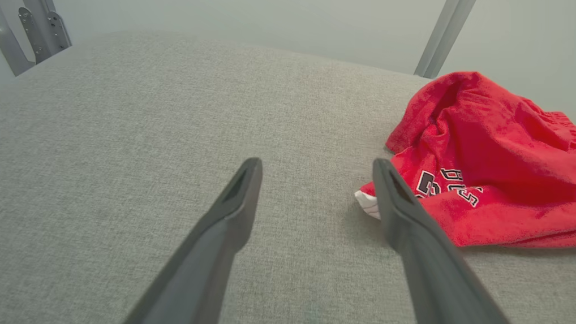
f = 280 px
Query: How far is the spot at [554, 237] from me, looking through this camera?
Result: About 0.19 metres from the camera.
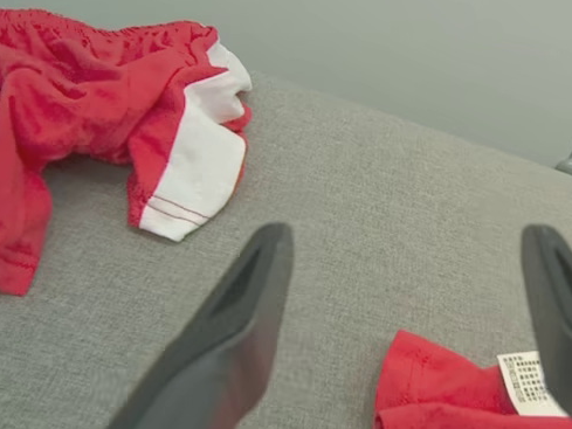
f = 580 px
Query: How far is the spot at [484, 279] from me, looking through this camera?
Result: About 0.31 metres from the camera.
